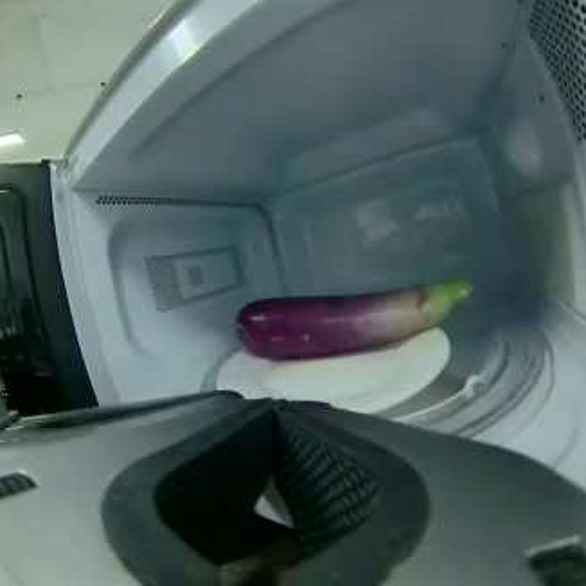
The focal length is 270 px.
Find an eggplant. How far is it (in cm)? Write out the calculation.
Position in the image: (313, 326)
Edges: (238, 333), (446, 313)
Span in pixels = sqrt((446 - 238)^2 + (333 - 313)^2) = 209 px
Actual span ≈ 14.1 cm
Depth = focal length * actual span / span in pixels = 270 * 14.1 / 209 = 18.2 cm
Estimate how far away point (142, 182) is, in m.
0.20
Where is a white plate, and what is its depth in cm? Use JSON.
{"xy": [365, 383], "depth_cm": 14.3}
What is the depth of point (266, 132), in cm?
18.3
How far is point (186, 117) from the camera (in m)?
0.13
